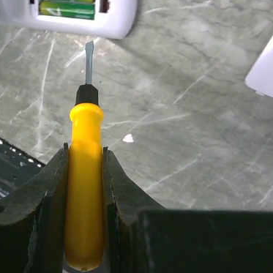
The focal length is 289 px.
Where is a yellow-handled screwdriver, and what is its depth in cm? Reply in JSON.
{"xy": [86, 120], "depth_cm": 15.0}
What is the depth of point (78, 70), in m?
0.242
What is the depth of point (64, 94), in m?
0.254
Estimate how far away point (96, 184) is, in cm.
11.9
